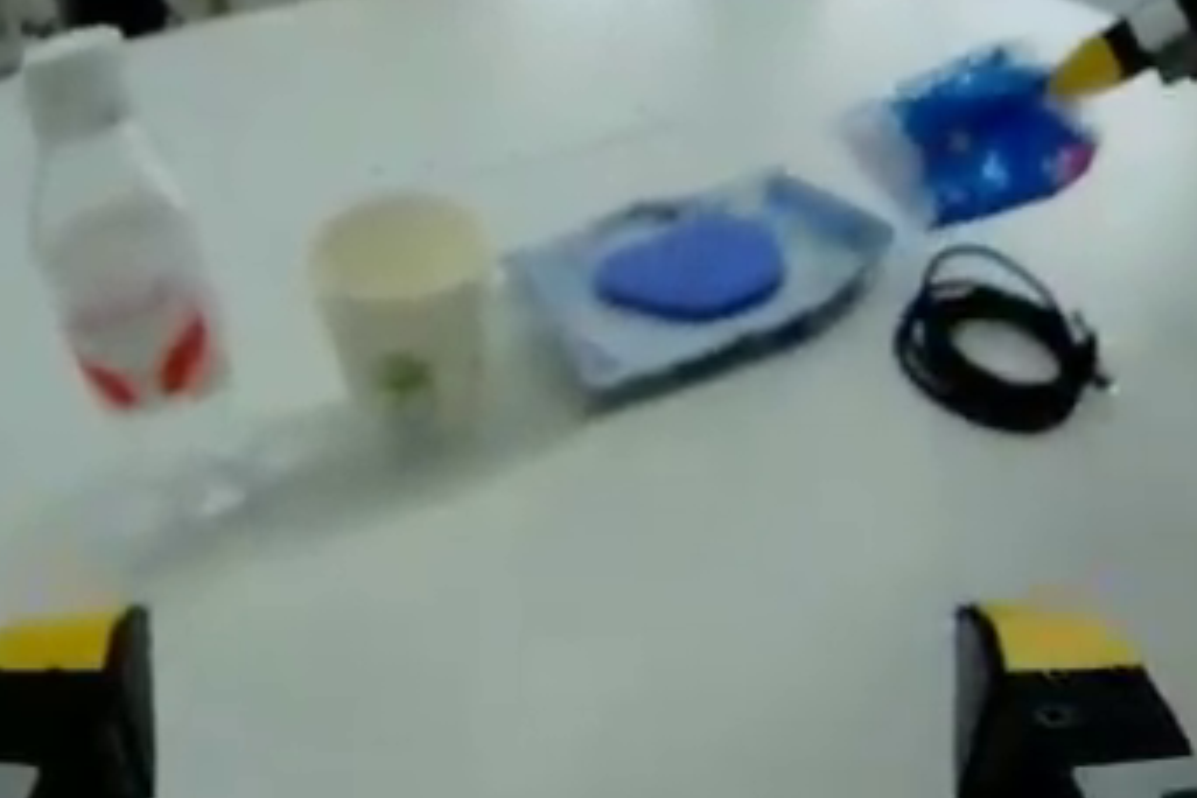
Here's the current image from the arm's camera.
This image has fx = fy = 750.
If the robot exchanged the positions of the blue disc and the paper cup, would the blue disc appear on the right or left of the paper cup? left
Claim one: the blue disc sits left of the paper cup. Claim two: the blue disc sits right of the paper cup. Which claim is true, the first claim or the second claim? the second claim
